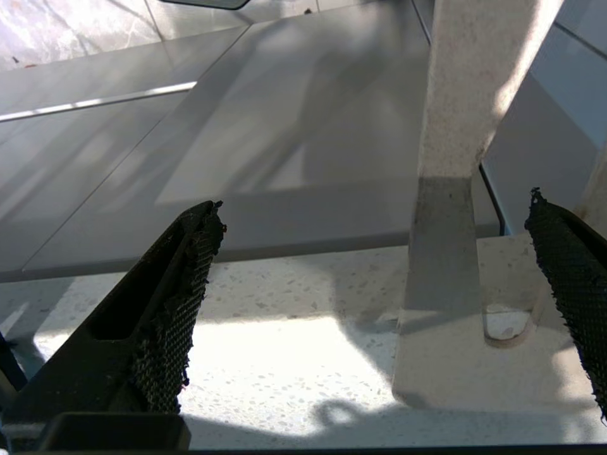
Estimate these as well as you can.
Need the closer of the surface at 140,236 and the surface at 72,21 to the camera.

the surface at 140,236

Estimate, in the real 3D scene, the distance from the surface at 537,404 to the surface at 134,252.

236 mm

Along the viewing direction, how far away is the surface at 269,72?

503 mm

